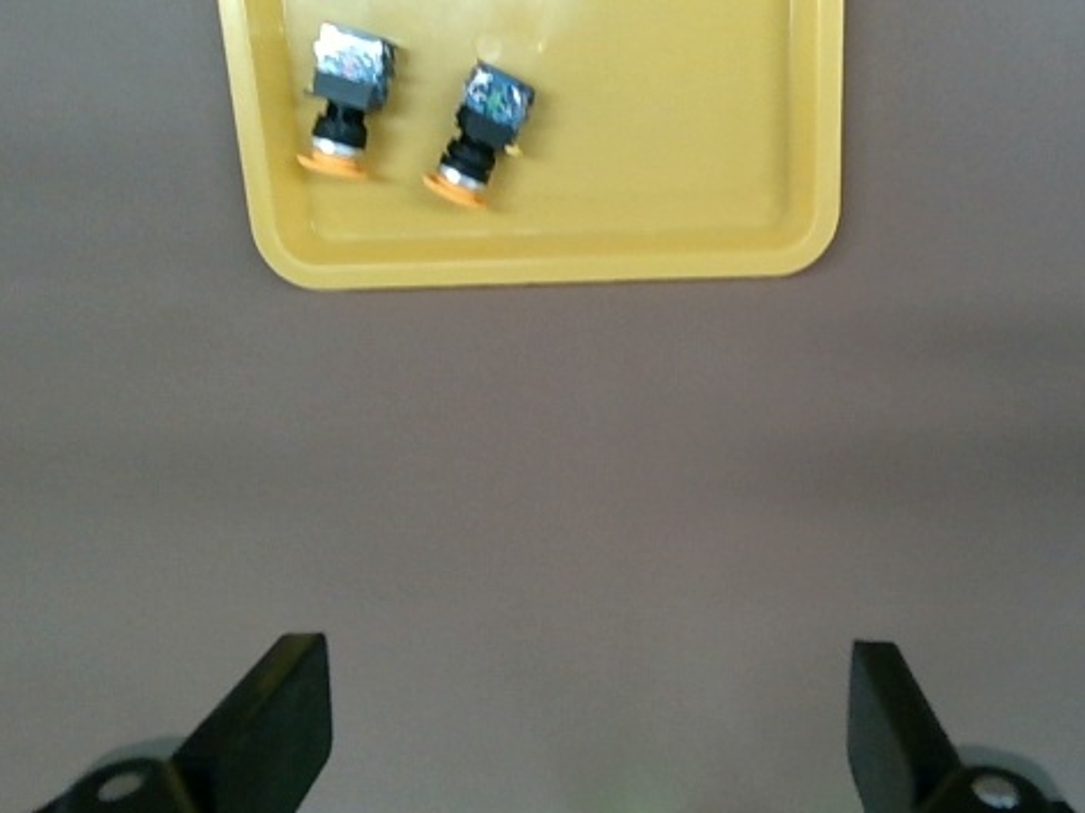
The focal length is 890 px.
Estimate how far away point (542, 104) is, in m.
0.513
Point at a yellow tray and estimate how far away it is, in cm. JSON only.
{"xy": [653, 56], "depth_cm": 50.6}
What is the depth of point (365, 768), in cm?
62.9
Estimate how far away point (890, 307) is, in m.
0.540
